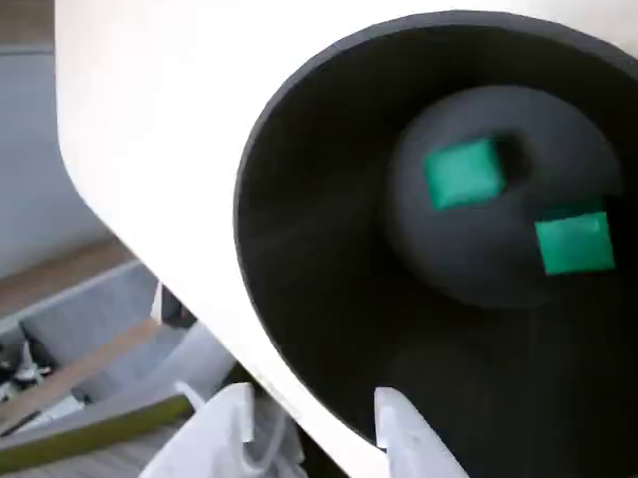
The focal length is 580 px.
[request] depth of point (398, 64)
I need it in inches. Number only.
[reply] 5.4
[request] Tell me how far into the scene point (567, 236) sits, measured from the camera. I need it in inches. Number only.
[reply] 7.1
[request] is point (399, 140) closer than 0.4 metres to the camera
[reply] yes
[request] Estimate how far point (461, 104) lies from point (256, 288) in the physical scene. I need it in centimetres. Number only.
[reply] 9.9
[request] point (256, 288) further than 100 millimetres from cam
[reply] yes
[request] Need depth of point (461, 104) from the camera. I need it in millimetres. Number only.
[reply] 205
